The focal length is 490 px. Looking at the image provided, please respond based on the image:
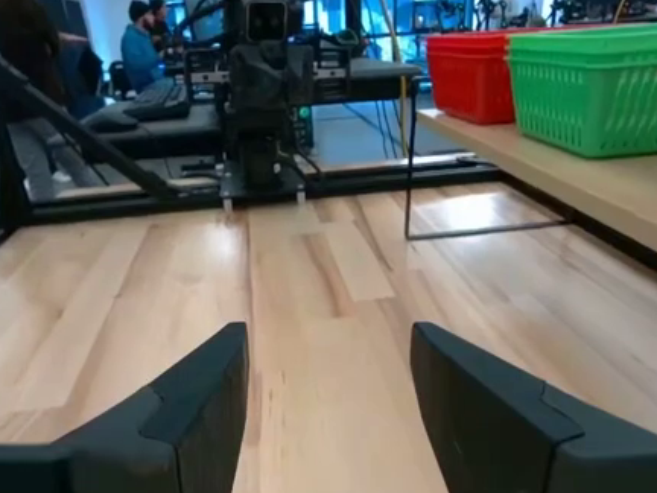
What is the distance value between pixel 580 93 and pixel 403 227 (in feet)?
1.053

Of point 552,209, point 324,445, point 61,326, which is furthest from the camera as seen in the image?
point 552,209

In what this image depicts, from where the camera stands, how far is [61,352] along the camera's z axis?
0.385 metres

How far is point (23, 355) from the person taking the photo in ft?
1.254

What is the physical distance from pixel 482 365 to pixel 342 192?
2.192ft

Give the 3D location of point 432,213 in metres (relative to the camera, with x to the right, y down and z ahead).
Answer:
(0.133, -0.042, 0.648)

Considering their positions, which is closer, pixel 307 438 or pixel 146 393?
pixel 146 393

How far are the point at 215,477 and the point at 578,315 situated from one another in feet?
1.382

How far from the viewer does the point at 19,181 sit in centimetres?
65.6

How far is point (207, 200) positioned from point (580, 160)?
1.698ft

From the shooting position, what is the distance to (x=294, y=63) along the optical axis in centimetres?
53.3

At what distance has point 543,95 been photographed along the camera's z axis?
0.341 meters

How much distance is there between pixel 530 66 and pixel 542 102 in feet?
0.089

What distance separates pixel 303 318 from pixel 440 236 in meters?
0.227

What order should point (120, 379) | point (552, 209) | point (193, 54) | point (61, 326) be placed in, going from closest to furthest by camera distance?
point (120, 379)
point (61, 326)
point (193, 54)
point (552, 209)

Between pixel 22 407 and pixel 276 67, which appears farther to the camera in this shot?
pixel 276 67

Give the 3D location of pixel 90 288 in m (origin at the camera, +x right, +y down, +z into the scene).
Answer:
(-0.246, 0.043, 0.490)

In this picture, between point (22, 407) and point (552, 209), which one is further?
point (552, 209)

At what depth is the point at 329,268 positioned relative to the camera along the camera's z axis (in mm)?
512

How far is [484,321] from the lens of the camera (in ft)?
1.380

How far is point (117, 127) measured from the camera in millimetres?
999

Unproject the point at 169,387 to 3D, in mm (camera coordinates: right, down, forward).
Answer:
(-23, 21, 71)

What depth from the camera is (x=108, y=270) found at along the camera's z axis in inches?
20.73
